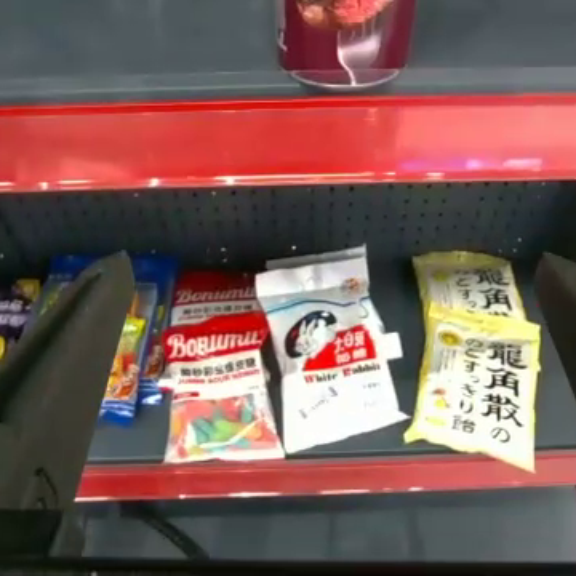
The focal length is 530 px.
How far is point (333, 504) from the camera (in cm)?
90.0
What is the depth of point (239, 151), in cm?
24.9
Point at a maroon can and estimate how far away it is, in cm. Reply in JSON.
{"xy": [344, 40], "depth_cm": 22.5}
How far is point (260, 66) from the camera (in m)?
0.263
